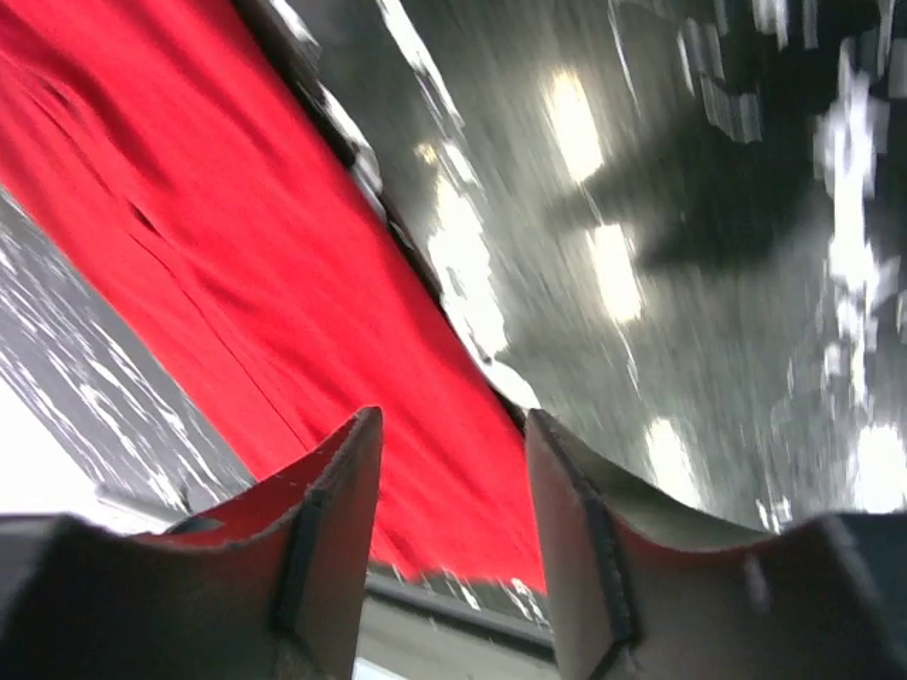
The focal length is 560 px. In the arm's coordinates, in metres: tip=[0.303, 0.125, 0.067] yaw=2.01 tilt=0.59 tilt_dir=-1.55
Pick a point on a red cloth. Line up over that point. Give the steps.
Red cloth: at (165, 156)
Going straight down, the gripper lands at: (542, 315)
Gap right in the picture ≈ -0.172 m
Gap up in the picture ≈ 0.030 m
Picture right, in the arm's axes = (cos(yaw), sin(yaw)) = (cos(2.01), sin(2.01)) = (-0.425, 0.905)
Picture up, in the arm's axes = (-sin(yaw), cos(yaw)) = (-0.905, -0.425)
Move = gap right × picture right + gap up × picture up = -0.172 × (-0.425, 0.905) + 0.030 × (-0.905, -0.425) = (0.046, -0.168) m
New position = tip + move = (0.303, 0.125) + (0.046, -0.168) = (0.349, -0.043) m
Length of the move = √(0.046² + (-0.168)²) = 0.174 m
Lined up to begin with (within 0.02 m)? 0.174 ≥ 0.02, so no
